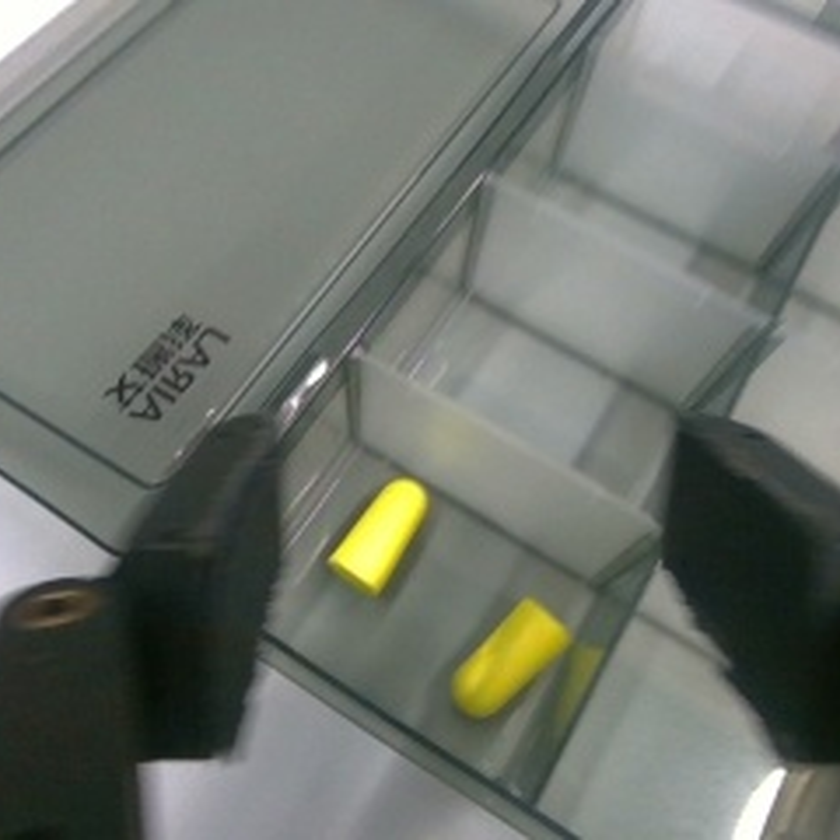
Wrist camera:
- If the robot clears objects from left to right in the image, which does it pick first, the small yellow capsule seen at <369, 551> or the lid?
A) the lid
B) the small yellow capsule
- A)
- Reading the scene right to left like a line of text, which comes first, the small yellow capsule seen at <369, 551> or the lid?
A) the lid
B) the small yellow capsule
- B)
